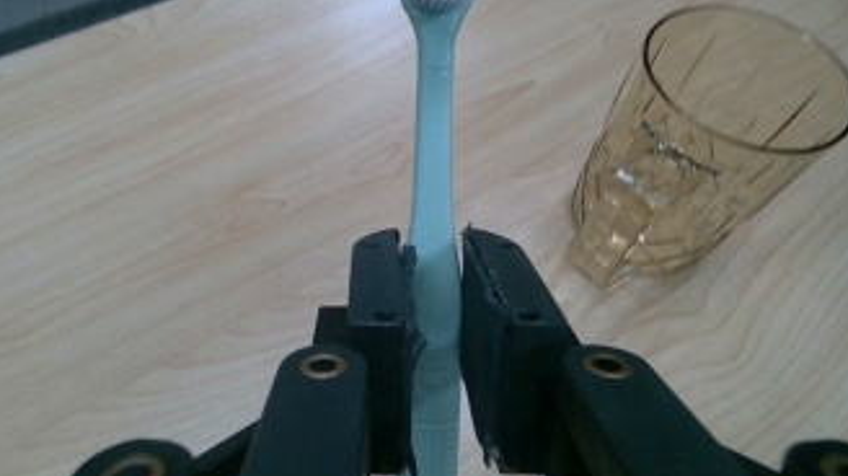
The cup lands on which side, right or left, if the image is flipped top-to-bottom?

right

Pushing it toward the image centre, which direction does the cup go: left or right?

left

